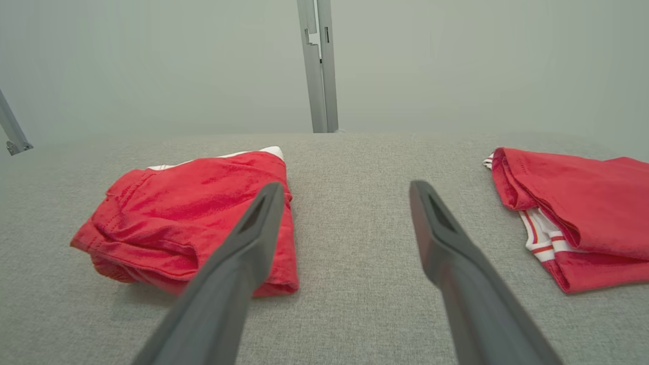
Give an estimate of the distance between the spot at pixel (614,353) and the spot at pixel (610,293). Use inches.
Approx. 2 in
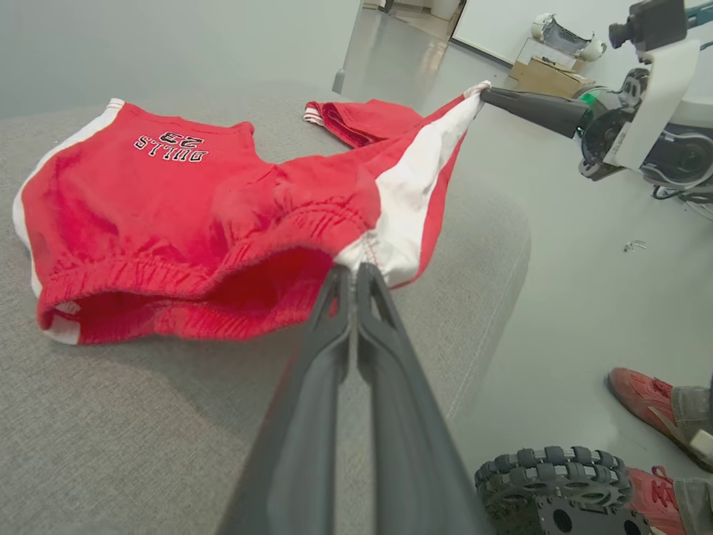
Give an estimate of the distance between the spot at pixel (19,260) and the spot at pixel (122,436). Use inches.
Approx. 5 in
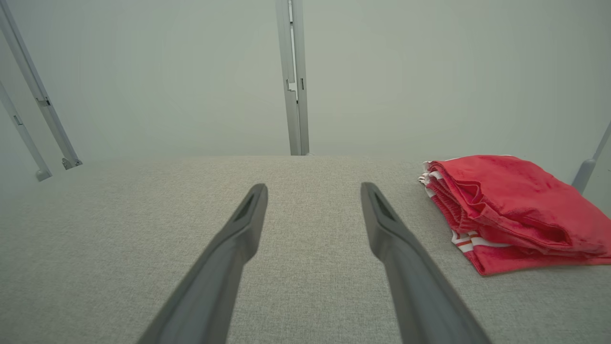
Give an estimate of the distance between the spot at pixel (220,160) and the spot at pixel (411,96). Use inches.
Approx. 24 in
